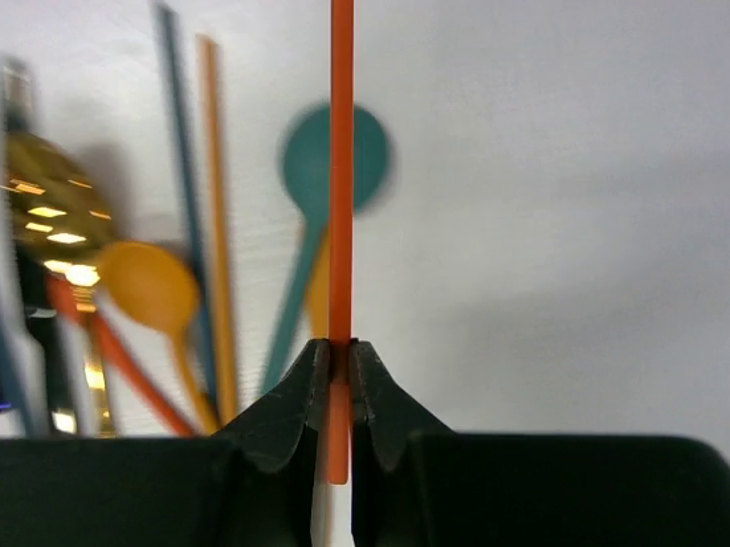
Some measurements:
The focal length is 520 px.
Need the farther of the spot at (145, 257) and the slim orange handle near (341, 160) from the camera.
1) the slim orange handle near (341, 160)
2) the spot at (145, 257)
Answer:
2
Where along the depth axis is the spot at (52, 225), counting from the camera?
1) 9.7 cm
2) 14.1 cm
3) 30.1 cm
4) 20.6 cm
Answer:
4
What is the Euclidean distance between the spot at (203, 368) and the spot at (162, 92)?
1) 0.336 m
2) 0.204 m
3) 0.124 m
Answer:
3
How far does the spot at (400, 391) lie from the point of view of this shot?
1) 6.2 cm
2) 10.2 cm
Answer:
2
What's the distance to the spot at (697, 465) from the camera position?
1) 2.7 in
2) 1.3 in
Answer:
2
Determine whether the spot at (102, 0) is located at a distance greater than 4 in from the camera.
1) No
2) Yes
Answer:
2
